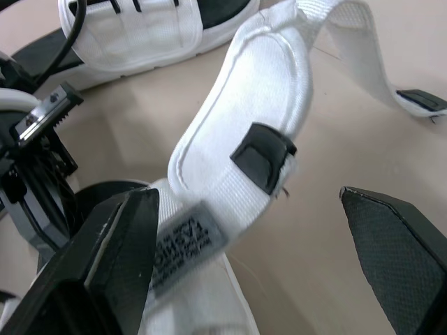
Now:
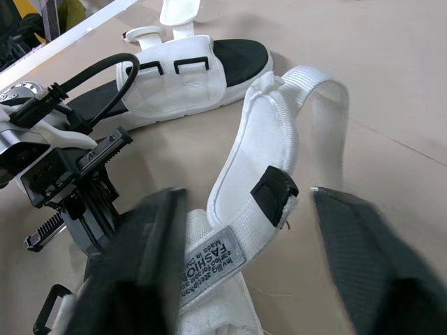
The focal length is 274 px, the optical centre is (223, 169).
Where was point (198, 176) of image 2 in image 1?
[172, 142]
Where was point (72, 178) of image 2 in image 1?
[5, 151]
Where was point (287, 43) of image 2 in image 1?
out of view
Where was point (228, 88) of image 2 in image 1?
[204, 31]
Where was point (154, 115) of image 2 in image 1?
[117, 68]
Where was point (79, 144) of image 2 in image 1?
[16, 105]
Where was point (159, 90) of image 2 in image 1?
[119, 35]
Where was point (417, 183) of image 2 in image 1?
[441, 144]
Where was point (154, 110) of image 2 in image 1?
[115, 62]
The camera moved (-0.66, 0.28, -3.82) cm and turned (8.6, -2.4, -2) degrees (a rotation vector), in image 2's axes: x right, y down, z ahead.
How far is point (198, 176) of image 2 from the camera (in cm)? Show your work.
In image 1: (172, 142)
Lens distortion: small
Without the rotation = (172, 142) rotated by (-8.6, 2.4, 2) degrees = (184, 182)
Shift in x = 184 - 198 = -14 px
Pixels from centre = 184 - 223 = -39 px
Depth = (focal length * move right - pixels from centre * move ahead) / shift = (274 * (-0.66) - (-39) * (-3.82)) / (-14) = (-180.84 - 148.98) / (-14) = -329.82 / (-14) = 23.6 cm
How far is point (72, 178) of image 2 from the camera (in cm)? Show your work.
In image 1: (5, 151)
Lens distortion: small
Without the rotation = (5, 151) rotated by (-8.6, 2.4, 2) degrees = (23, 185)
Shift in x = 23 - 72 = -49 px
Pixels from centre = 23 - 223 = -200 px
Depth = (focal length * move right - pixels from centre * move ahead) / shift = (274 * (-0.66) - (-200) * (-3.82)) / (-49) = (-180.84 - 764) / (-49) = -944.84 / (-49) = 19.3 cm
